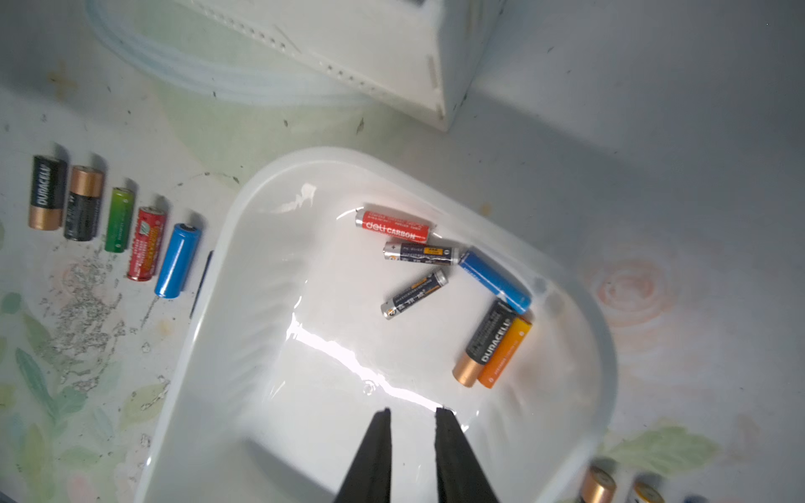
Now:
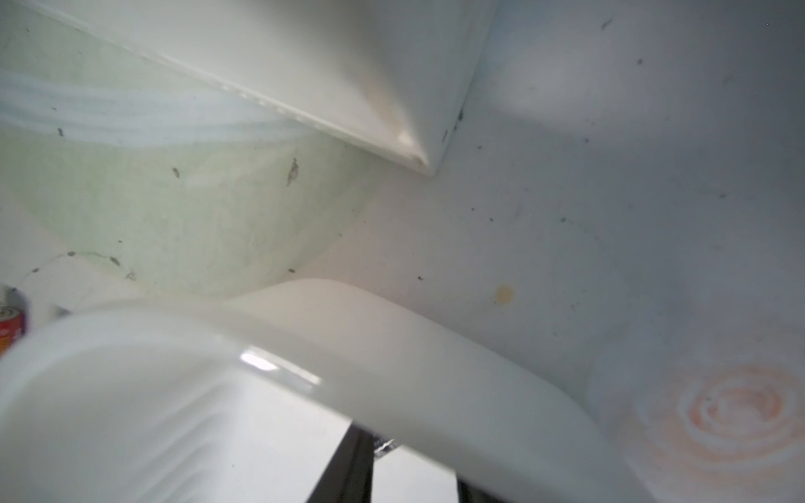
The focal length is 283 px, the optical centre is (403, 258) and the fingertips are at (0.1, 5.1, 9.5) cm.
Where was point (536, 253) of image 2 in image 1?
[506, 183]
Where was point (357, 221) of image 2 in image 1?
[398, 159]
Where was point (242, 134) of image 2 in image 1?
[331, 101]
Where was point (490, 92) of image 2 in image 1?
[482, 84]
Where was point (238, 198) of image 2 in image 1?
[324, 141]
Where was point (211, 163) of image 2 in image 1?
[309, 118]
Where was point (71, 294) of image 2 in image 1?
[201, 201]
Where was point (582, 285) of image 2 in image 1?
[532, 205]
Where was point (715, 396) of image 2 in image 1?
[613, 281]
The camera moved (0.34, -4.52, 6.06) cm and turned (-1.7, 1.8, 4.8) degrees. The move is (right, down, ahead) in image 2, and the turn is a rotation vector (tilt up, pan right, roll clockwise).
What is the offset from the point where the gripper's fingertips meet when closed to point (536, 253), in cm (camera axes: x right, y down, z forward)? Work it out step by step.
In image 1: (506, 183)
Lens distortion: small, but non-square pixels can throw off triangulation
Estimated depth ~ 9.4 cm
Right of the camera = (x - centre x) * depth / focal length = (536 - 403) * 9.4 / 283 = 4.4 cm
Down from the camera = (y - centre y) * depth / focal length = (253 - 258) * 9.4 / 283 = -0.2 cm
From the fingertips = (right, down, depth) - fingertips = (4.4, -0.2, 9.4) - (0.1, 5.1, 9.5) = (4.3, -5.3, -0.1) cm
Between the fingers? no
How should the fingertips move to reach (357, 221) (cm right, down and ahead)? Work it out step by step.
In image 1: (398, 159)
Lens distortion: small, but non-square pixels can throw off triangulation
Estimated depth ~ 10.3 cm
Right of the camera = (x - centre x) * depth / focal length = (357 - 403) * 10.3 / 283 = -1.7 cm
Down from the camera = (y - centre y) * depth / focal length = (221 - 258) * 10.3 / 283 = -1.3 cm
From the fingertips = (right, down, depth) - fingertips = (-1.7, -1.3, 10.3) - (0.1, 5.1, 9.5) = (-1.8, -6.4, 0.8) cm
Between the fingers? no
